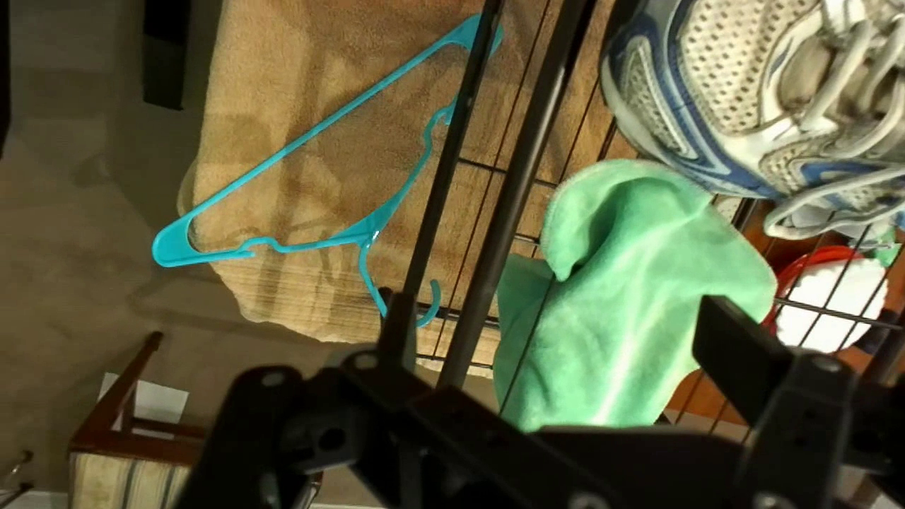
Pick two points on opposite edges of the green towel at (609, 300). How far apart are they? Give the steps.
True size ≈ 15.7 cm
Edge pixels: (509, 396), (710, 206)
Size in the image = √((710 - 509)² + (396 - 206)²) = 277 px
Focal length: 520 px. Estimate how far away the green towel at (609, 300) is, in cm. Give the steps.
Depth = focal length · true size / size in the image = 520 · 15.7 / 277 = 29.5 cm
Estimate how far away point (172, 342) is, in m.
1.484
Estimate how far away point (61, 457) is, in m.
1.572
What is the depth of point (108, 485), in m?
1.063
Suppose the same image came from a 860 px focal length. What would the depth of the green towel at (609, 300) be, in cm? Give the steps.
Depth = focal length · true size / size in the image = 860 · 15.7 / 277 = 48.7 cm
